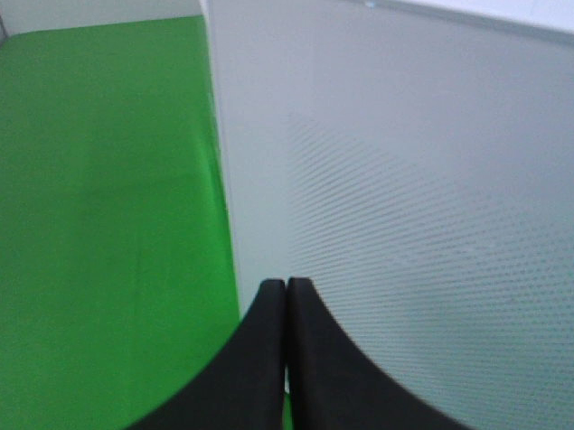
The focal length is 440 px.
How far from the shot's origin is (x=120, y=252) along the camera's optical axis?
1.468 ft

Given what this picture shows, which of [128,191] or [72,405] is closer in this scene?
[72,405]

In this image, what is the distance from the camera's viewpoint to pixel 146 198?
515mm

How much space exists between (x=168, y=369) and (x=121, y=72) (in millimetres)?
599

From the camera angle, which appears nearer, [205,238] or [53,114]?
[205,238]

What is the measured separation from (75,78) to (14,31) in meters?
0.197

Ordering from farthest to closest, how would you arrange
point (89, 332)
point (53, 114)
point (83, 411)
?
point (53, 114)
point (89, 332)
point (83, 411)

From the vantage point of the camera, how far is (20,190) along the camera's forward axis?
21.34 inches

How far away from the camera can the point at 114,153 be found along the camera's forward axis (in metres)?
0.583

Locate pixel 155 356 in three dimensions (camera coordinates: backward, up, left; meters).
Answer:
(-0.352, -0.109, 0.101)

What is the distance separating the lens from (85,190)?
0.534 metres

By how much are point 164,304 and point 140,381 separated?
71 millimetres

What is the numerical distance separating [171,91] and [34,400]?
501mm

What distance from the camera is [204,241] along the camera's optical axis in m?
0.451

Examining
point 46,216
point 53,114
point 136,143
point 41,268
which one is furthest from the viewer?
point 53,114

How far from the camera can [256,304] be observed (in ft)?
0.332

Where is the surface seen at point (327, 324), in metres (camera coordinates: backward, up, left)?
(-0.093, -0.022, -0.008)

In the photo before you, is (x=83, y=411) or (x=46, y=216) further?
(x=46, y=216)

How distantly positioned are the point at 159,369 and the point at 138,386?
18mm

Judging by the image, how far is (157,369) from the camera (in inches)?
13.49

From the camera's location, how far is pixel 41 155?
0.591m

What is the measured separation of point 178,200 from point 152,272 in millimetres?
109

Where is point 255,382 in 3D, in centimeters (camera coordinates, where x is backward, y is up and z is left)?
(-7.3, -2.7, 0.5)
